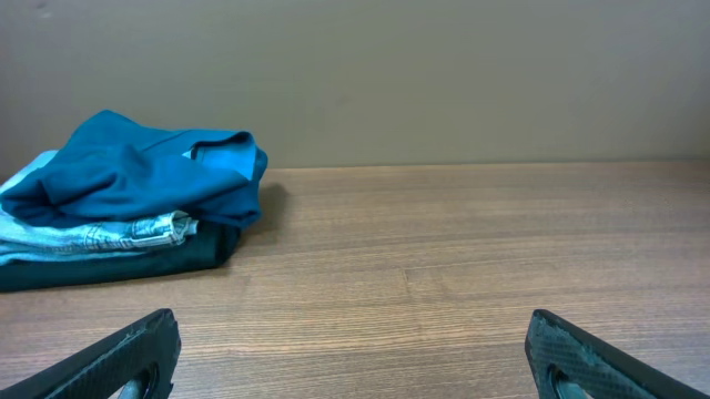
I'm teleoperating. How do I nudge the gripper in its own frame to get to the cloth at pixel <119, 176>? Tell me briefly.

It's 9.5 inches left, 2.6 inches down and 10.5 inches forward.

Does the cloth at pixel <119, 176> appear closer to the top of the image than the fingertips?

Yes.

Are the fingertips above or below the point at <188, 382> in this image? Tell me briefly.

In the image, the fingertips are above the point at <188, 382>.

